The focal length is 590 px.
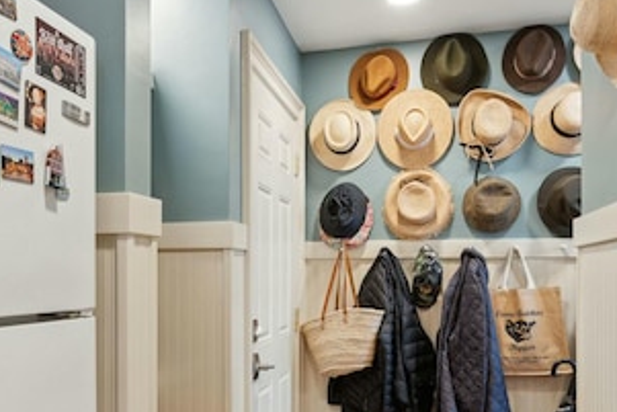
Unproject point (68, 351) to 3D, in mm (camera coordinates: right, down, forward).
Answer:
(-420, 255, 967)

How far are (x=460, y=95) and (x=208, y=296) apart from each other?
5.48 feet

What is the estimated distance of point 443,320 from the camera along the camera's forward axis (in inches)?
106

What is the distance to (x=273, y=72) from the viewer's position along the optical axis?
2.43 meters

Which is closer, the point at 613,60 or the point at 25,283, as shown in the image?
the point at 25,283

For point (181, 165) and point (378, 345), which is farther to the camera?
point (378, 345)

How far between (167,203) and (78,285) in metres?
1.00

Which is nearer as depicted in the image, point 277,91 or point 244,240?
point 244,240

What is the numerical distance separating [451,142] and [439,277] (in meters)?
0.65

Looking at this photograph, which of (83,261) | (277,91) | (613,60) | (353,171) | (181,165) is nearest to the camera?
(83,261)

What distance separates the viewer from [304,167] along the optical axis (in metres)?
3.03

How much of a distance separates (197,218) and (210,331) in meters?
0.38

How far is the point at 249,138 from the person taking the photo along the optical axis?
2.11 meters

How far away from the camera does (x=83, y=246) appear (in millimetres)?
1047

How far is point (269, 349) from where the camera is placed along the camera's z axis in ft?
7.81

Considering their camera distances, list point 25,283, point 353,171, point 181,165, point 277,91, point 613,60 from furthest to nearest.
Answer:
point 353,171 > point 277,91 > point 181,165 > point 613,60 > point 25,283

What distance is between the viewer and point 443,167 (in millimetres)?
2938

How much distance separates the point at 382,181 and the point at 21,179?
7.38 feet

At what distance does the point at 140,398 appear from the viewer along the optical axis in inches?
47.2

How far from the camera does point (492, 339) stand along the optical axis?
259 centimetres

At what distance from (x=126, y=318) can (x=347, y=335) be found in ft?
5.37

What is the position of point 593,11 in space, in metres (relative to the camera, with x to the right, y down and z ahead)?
(0.65, -0.43, 1.49)

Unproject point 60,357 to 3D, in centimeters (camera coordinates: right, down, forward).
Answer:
(-42, 26, 94)
